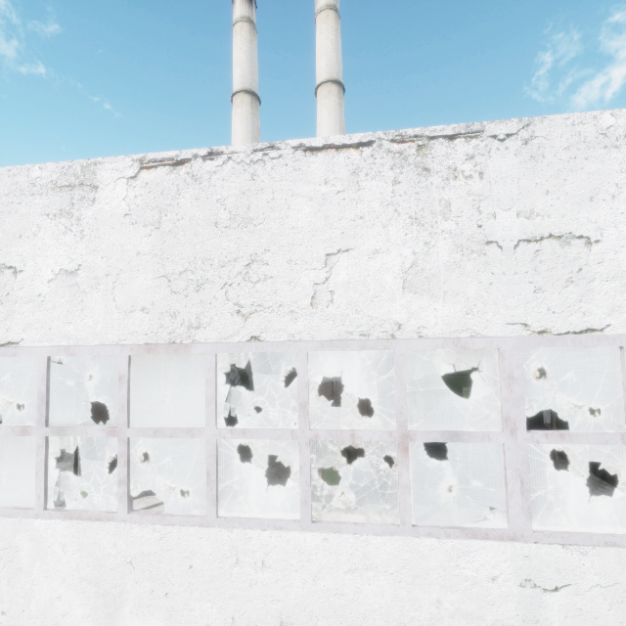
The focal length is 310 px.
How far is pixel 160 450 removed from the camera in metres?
11.2

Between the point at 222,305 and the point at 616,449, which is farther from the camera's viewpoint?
the point at 616,449

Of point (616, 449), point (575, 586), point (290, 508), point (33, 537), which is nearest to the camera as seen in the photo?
point (575, 586)

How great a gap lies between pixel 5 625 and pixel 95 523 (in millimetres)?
2030

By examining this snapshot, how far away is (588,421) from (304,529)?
12079mm

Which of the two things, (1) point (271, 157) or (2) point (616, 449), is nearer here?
(1) point (271, 157)

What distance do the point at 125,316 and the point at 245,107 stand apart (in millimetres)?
26390

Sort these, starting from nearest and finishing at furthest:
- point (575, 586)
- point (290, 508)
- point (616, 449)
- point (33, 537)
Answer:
point (575, 586) → point (33, 537) → point (290, 508) → point (616, 449)

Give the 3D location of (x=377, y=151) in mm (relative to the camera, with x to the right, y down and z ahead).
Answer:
(867, -2190, 4234)

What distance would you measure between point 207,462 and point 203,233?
320 centimetres

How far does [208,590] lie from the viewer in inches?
165

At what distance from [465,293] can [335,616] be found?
444 centimetres

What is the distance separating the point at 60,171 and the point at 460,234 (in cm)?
592

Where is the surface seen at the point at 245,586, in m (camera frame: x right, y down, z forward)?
(-0.90, 3.62, 4.14)

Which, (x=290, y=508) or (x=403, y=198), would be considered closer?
(x=403, y=198)

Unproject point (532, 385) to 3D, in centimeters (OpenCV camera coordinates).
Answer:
(983, 326, 1401)

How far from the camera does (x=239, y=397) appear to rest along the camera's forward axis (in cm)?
1836

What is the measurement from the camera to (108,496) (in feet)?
33.2

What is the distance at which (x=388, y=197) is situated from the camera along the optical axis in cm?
418

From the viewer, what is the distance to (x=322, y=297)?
422 centimetres

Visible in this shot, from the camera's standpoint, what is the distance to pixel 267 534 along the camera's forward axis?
4141 millimetres

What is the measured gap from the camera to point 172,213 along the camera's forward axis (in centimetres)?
453

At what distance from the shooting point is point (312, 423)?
10.6 m
